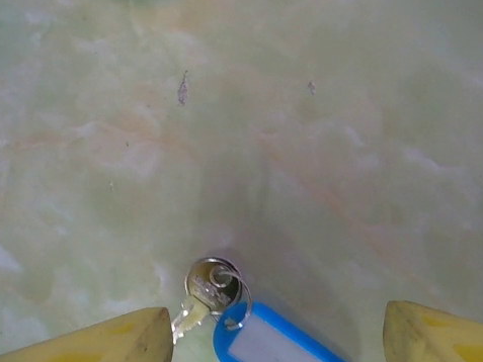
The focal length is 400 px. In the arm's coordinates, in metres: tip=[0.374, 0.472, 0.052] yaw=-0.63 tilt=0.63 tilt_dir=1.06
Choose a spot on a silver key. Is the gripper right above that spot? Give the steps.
Silver key: at (214, 289)
Where the gripper would land: (286, 303)
Error right in the image ~ -0.023 m
Error up in the image ~ 0.004 m
Image right, in the arm's axes = (cos(yaw), sin(yaw)) = (cos(-0.63), sin(-0.63)) = (0.808, -0.589)
Image up, in the arm's axes = (-sin(yaw), cos(yaw)) = (0.589, 0.808)
Move = error right * image right + error up * image up = -0.023 * (0.808, -0.589) + 0.004 * (0.589, 0.808) = (-0.016, 0.017) m
Goal = tip + move = (0.374, 0.472) + (-0.016, 0.017) = (0.358, 0.489) m
Distance to move = sqrt((-0.016)**2 + 0.017**2) = 0.023 m
Lined up (within 0.02 m)? 0.023 >= 0.02, so no
